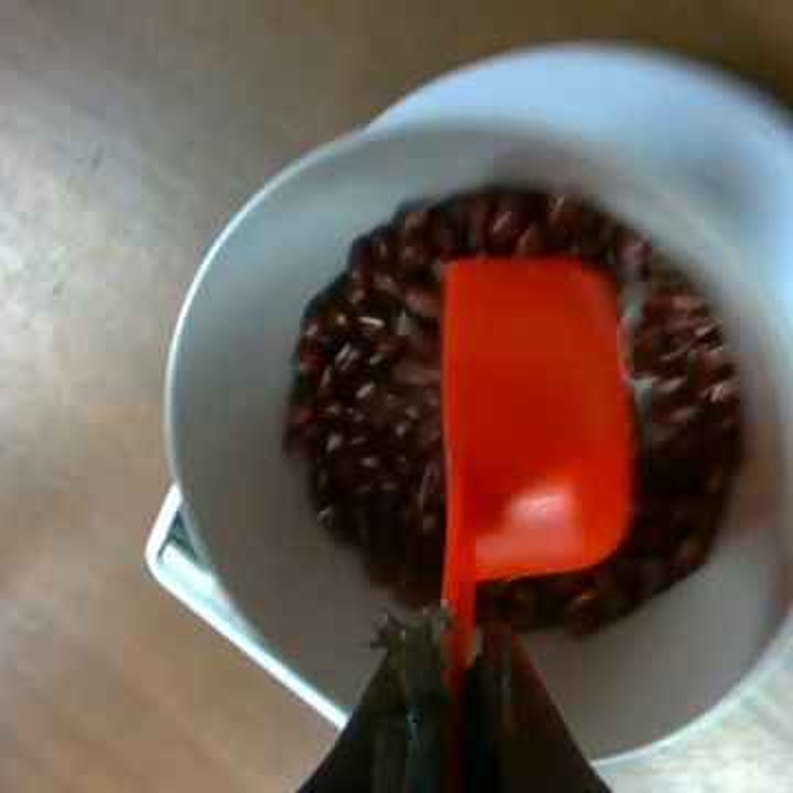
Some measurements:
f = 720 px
(1) Needed: the hand-frame displacement taking the fingertips to the orange scoop. (Unit: mm)
Solution: 10 mm right, 23 mm up, 29 mm forward
(2) In gripper-forward terms, how far away is the white bowl at column 639, row 679 from the tips in mm?
Solution: 32 mm
(3) On which side, left or right, of the fingers is the white bowl at column 639, row 679?
Solution: right
